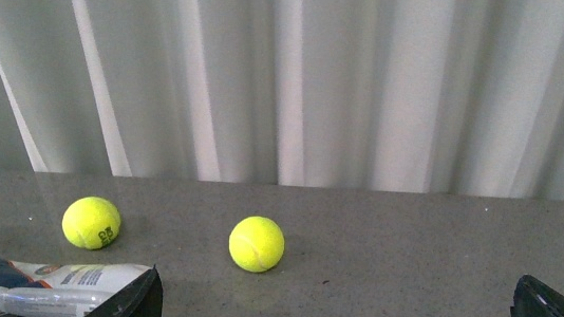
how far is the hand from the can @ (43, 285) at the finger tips 0.389m
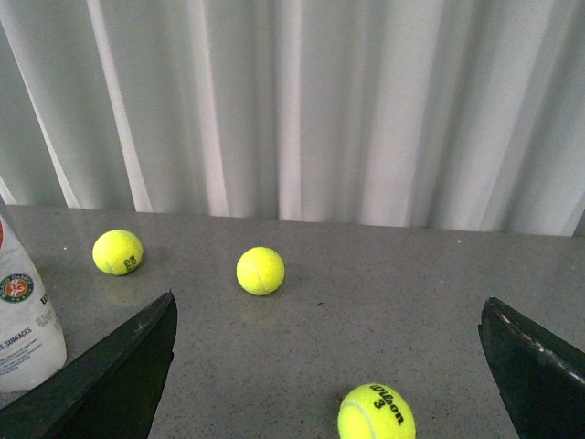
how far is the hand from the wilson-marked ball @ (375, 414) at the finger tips 0.250m
